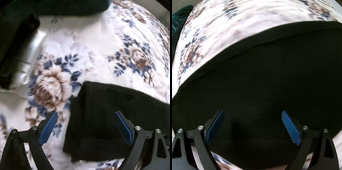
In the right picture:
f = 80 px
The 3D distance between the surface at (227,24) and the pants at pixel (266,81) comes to 241 mm.
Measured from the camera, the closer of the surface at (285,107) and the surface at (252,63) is the surface at (285,107).
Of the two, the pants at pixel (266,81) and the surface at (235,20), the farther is the surface at (235,20).
